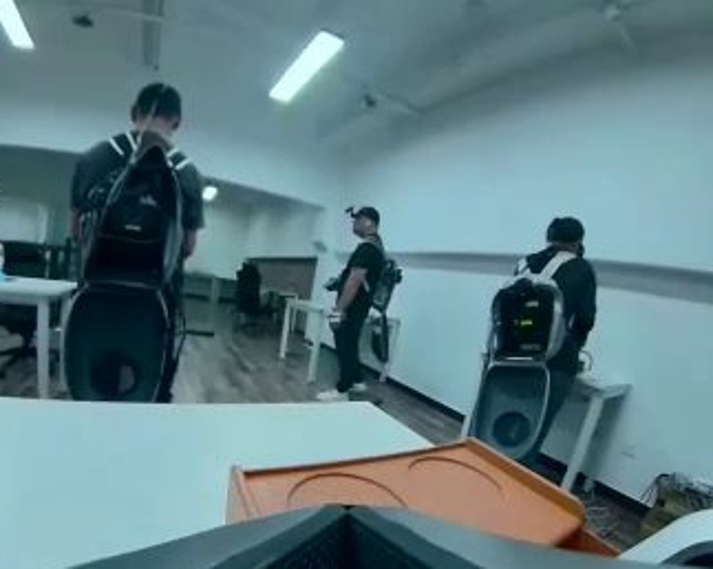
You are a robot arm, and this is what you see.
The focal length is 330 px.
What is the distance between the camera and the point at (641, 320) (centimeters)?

approx. 171 centimeters

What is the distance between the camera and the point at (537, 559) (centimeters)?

approx. 5 centimeters

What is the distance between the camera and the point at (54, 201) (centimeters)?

approx. 374 centimeters

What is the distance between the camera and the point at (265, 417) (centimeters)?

approx. 47 centimeters

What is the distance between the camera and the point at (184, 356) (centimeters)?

approx. 314 centimeters

